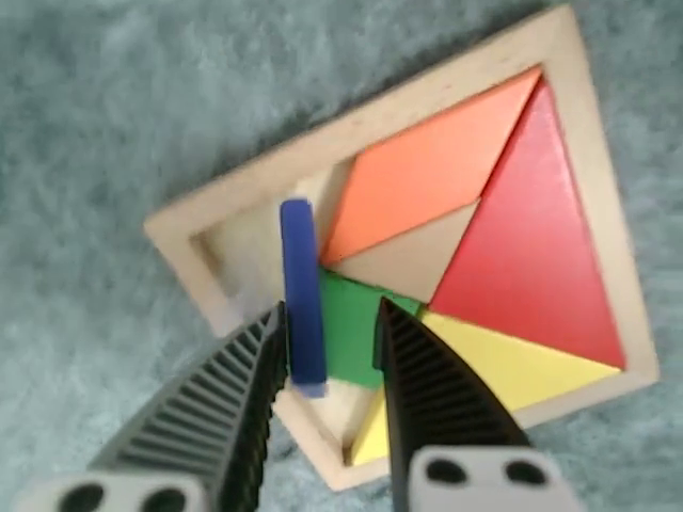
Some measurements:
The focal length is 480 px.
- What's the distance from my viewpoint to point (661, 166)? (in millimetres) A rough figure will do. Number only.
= 143
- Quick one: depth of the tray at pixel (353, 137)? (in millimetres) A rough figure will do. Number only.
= 132
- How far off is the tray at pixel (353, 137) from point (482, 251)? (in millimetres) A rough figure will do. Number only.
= 53
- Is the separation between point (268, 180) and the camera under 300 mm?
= yes
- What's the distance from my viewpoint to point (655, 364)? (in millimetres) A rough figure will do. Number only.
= 170
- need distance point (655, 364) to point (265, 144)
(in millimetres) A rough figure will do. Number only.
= 153
